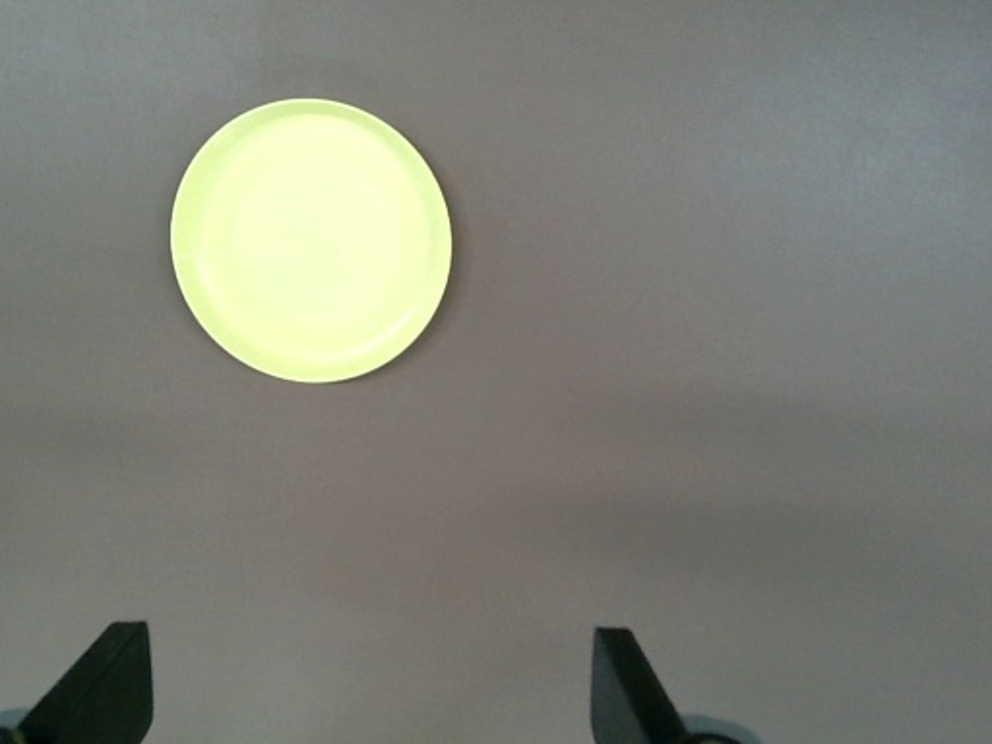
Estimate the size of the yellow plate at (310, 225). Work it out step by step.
Physical span ~ 18.6 cm
Opposite edges: (310, 99), (310, 380)
Apparent span = 380 - 99 = 281 px
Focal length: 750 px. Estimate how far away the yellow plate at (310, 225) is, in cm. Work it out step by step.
Depth = focal length * physical span / apparent span = 750 * 18.6 / 281 = 49.6 cm
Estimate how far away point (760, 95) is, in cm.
48.6
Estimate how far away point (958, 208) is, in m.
0.500
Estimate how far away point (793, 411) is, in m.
0.533
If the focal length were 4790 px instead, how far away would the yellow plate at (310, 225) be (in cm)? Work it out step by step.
Depth = focal length * physical span / apparent span = 4790 * 18.6 / 281 = 317.1 cm
